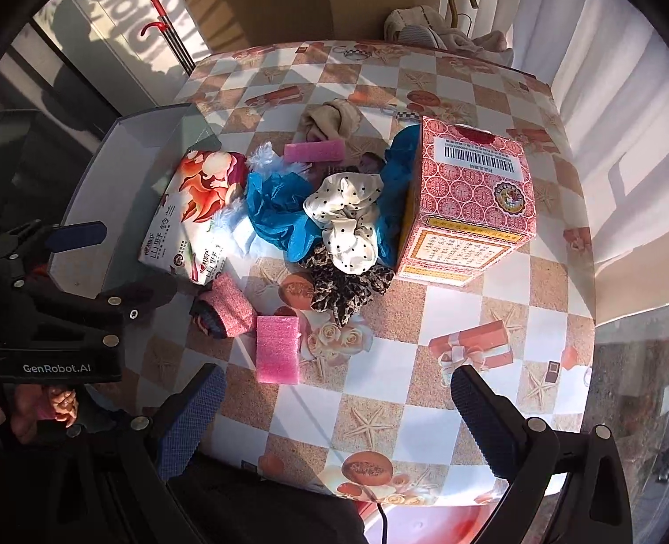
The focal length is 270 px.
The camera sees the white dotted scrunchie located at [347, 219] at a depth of 23 centimetres.
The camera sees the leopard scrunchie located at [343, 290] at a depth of 25 centimetres.
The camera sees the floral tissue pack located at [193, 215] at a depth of 26 centimetres.
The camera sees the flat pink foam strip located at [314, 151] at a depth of 29 centimetres.
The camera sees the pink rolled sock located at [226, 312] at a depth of 26 centimetres.
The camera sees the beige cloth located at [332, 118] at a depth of 30 centimetres.
